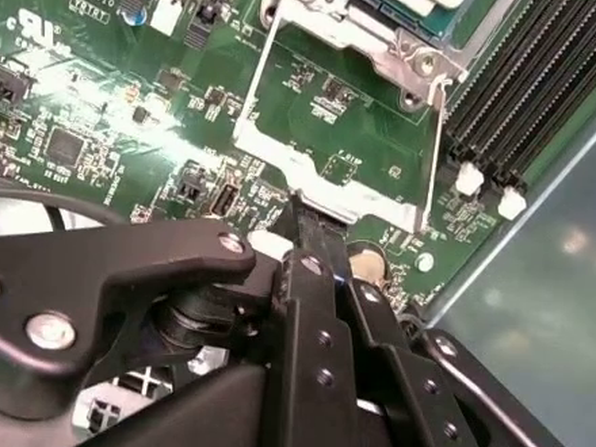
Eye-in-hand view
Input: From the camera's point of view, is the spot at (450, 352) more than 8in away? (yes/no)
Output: no
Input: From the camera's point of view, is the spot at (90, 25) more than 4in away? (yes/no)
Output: yes
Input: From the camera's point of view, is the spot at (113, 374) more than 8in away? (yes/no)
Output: no
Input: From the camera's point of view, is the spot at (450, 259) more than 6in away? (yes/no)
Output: yes
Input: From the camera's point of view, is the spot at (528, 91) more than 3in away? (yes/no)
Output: yes
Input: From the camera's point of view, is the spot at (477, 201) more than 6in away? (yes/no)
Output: yes
